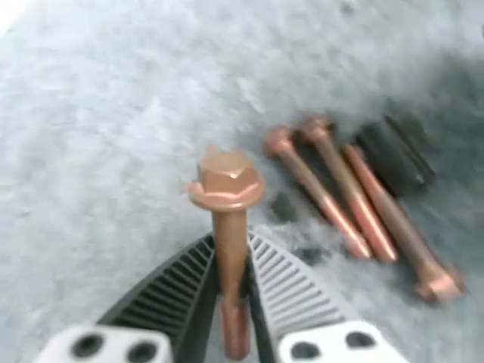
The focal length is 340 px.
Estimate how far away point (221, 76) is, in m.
0.21
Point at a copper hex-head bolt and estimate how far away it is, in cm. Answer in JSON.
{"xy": [229, 185], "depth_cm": 9.6}
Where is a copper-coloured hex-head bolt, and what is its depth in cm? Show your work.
Position in the image: (277, 143)
Endpoints: (270, 129), (356, 256)
Span in the image = sqrt((356 - 270)**2 + (256 - 129)**2) = 153 px
Physical span ~ 7.2 cm
Depth = focal length * physical span / span in the image = 340 * 7.2 / 153 = 16.0 cm
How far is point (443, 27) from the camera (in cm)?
15.9
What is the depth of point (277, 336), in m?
0.08
